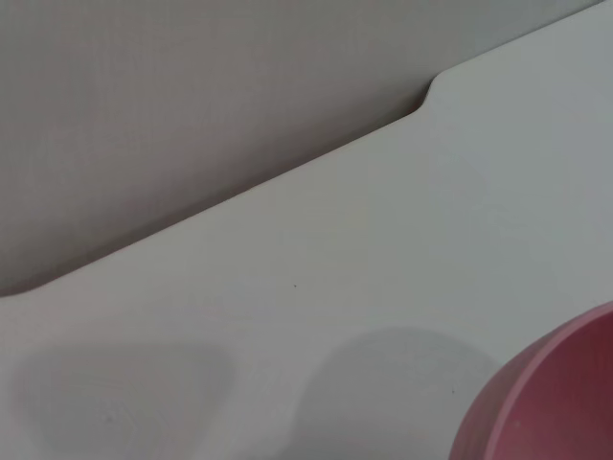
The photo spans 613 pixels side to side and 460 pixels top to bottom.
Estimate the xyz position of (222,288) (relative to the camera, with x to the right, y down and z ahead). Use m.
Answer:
(-0.045, 0.033, 0.337)

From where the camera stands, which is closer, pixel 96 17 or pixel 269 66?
pixel 96 17

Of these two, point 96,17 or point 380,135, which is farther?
point 380,135

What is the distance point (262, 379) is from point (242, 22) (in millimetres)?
188

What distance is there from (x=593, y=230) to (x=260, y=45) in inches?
10.14

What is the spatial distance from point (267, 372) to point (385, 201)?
14.7cm

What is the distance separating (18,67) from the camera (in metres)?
0.25

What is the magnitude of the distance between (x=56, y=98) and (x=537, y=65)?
405 millimetres

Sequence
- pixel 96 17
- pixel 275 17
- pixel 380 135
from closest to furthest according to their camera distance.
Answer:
pixel 96 17 → pixel 275 17 → pixel 380 135

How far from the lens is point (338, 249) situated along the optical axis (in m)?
0.36

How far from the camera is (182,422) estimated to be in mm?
289

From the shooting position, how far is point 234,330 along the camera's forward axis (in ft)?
1.06

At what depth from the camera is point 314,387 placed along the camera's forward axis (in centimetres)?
30.9

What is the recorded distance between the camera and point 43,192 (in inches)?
12.24

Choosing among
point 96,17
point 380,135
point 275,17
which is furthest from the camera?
point 380,135

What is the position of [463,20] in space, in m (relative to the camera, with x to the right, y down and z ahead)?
(0.124, -0.161, 0.448)

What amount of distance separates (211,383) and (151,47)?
0.17 metres

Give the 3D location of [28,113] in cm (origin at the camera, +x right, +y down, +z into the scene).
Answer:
(-12.4, -5.4, 26.9)

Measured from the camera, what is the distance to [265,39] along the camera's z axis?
0.33m

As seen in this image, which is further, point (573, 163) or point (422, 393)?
point (573, 163)

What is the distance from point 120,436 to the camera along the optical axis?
28.1 cm

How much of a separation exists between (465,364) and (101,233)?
231mm

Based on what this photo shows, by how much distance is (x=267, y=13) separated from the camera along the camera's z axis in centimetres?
31.4
